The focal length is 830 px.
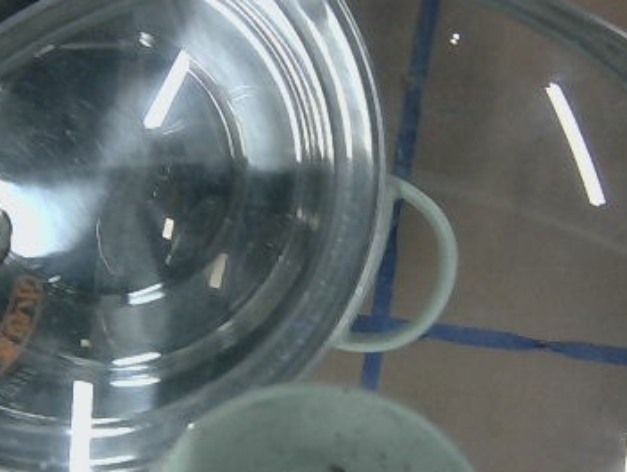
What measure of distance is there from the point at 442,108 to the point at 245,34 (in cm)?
15.0

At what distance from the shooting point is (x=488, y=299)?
44.9cm

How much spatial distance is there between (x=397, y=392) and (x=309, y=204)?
0.504 ft

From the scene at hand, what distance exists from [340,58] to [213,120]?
0.06 metres

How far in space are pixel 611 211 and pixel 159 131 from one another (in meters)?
0.25

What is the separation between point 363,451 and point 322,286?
19.3 centimetres

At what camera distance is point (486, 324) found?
1.478ft

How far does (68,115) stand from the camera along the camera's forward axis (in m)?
0.32

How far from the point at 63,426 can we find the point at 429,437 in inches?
8.62

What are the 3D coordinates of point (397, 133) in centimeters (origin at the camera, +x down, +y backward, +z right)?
(-5.3, -43.7, 4.3)

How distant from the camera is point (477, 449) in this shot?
0.46 meters

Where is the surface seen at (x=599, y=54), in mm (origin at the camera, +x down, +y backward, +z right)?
(-39, -187, 61)

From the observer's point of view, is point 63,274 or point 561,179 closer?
point 63,274

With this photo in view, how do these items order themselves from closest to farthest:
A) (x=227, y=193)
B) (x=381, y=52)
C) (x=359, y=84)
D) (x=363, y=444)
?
1. (x=363, y=444)
2. (x=359, y=84)
3. (x=227, y=193)
4. (x=381, y=52)

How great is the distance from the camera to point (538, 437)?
0.46m

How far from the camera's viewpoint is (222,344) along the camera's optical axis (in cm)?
34.9

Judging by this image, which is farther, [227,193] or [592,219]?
[592,219]

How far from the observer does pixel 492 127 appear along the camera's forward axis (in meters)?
0.44

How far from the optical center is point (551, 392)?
457 millimetres

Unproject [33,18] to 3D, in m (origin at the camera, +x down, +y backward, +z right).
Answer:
(-0.046, -0.176, -0.060)

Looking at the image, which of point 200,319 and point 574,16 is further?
point 200,319

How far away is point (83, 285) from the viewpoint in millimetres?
344

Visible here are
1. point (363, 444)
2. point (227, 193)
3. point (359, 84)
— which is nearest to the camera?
point (363, 444)
